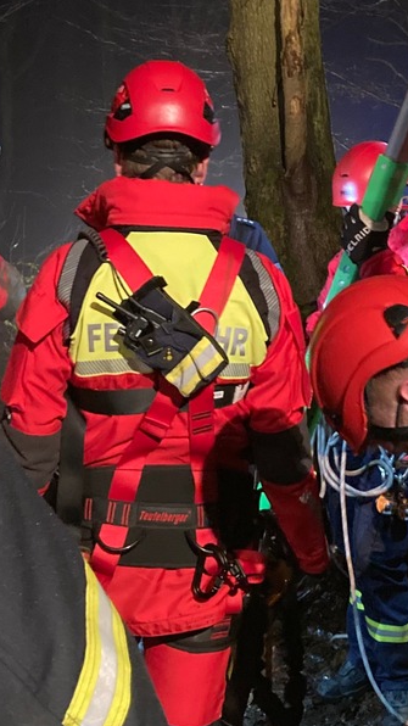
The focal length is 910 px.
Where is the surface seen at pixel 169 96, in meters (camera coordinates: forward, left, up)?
(2.72, 0.11, 0.81)

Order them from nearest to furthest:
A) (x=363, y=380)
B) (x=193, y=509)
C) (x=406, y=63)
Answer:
(x=363, y=380), (x=193, y=509), (x=406, y=63)

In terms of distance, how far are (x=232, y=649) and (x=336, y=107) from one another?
17.7 m

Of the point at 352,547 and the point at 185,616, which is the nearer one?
the point at 185,616

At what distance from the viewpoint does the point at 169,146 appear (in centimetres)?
274

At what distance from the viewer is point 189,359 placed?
2487 mm

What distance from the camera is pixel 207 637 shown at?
108 inches

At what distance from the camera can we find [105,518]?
268 centimetres

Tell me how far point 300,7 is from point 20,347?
255cm

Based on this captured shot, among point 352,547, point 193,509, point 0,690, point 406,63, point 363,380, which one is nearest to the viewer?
point 0,690

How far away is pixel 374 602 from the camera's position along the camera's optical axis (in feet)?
13.1

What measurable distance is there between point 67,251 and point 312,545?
119 centimetres

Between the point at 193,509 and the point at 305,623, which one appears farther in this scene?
the point at 305,623

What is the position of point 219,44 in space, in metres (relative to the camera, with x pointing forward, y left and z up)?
(19.03, -0.32, 6.85)

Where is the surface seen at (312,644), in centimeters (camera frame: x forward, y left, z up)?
(451, -52, -133)

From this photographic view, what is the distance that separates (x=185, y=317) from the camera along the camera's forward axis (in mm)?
2493

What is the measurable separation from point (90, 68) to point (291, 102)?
1804 cm

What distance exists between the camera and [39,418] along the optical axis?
2.67 m

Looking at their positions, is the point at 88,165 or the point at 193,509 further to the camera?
the point at 88,165

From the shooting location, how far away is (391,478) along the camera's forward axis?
3652 millimetres

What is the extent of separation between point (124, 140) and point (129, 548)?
120cm

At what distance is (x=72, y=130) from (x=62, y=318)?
63.8ft

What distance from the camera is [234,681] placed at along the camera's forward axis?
9.97ft
